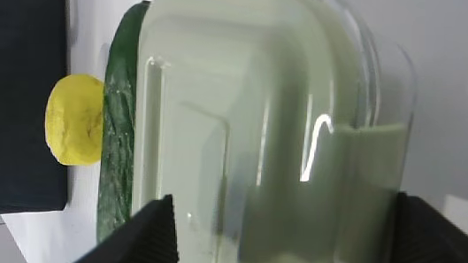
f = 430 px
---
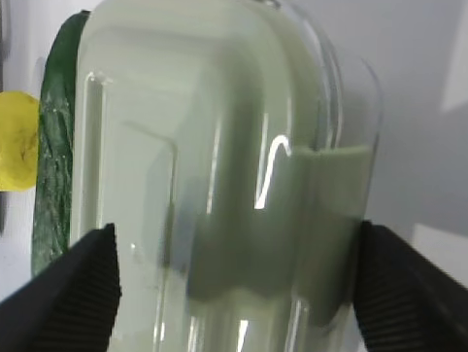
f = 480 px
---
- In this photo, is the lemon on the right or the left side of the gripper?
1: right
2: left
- 2
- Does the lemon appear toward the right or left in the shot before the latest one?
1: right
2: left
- 2
